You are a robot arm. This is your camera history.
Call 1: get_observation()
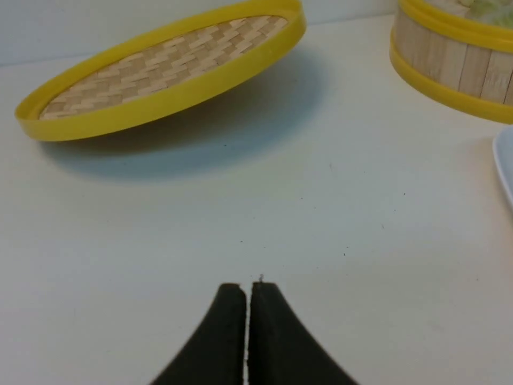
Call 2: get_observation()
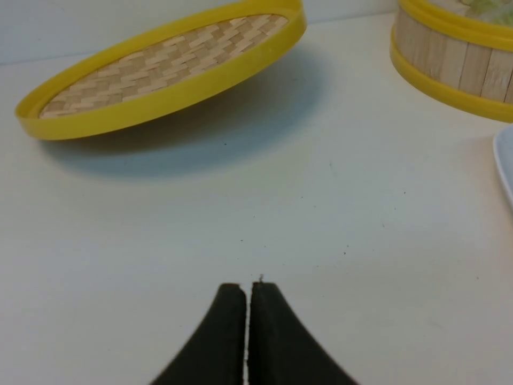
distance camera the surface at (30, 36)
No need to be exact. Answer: Close to 21 in.
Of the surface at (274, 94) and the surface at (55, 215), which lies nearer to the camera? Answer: The surface at (55, 215) is closer.
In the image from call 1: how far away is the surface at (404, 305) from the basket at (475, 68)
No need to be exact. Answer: Roughly 8 in.
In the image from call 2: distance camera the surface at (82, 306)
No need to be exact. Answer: 11 in or so.
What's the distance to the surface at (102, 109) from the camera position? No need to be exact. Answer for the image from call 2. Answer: Its depth is about 12 in.
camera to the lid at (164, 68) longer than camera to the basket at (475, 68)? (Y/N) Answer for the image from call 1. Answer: Y.
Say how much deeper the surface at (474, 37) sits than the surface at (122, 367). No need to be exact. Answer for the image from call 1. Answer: Roughly 5 in farther from the camera.
